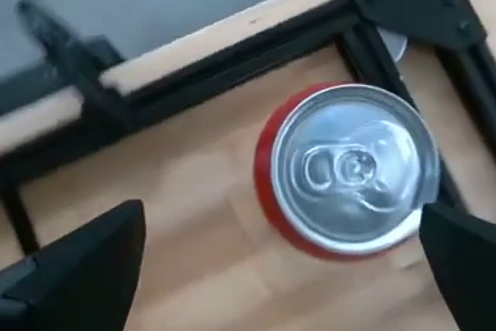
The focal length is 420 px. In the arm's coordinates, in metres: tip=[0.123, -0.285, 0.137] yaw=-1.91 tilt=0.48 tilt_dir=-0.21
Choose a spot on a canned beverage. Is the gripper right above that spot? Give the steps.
Canned beverage: pixel (347, 156)
Where the gripper would land: (287, 204)
Gap right in the image ≈ 0.025 m
Gap up in the image ≈ 0.022 m
Image right, in the arm's axes = (cos(yaw), sin(yaw)) = (cos(-1.91), sin(-1.91)) = (-0.333, -0.943)
Image up, in the arm's axes = (-sin(yaw), cos(yaw)) = (0.943, -0.333)
Move = gap right × image right + gap up × image up = 0.025 × (-0.333, -0.943) + 0.022 × (0.943, -0.333) = (0.012, -0.031) m
Goal = tip + move = (0.123, -0.285) + (0.012, -0.031) = (0.135, -0.316) m
Distance to move = √(0.012² + (-0.031)²) = 0.033 m
Lined up (within 0.02 m)? 0.033 ≥ 0.02, so no
